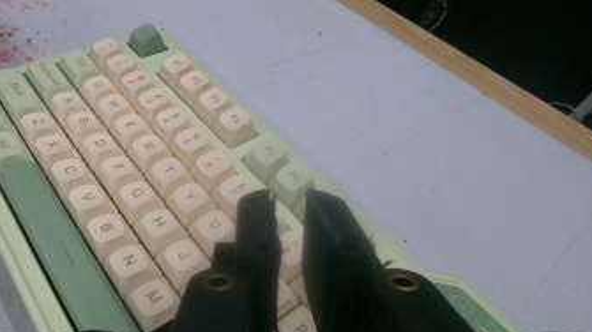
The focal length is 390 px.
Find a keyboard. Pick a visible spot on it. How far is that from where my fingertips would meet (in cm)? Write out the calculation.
Where the fingertips would meet: pixel (287, 234), depth ≈ 11.2 cm
Keyboard: pixel (113, 150), depth ≈ 18.7 cm
Forward = object depth - fingertip depth = 18.7 - 11.2 = 7.5 cm
Right of the fingertips ≈ -7.9 cm
Down from the fingertips ≈ -3.6 cm
Straight-line distance = √(forward² + right² + down²) = √(7.5² + (-7.9)² + (-3.6)²) = 11.5 cm
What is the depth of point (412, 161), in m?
0.27
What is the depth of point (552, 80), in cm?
133.6
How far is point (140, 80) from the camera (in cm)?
21.8
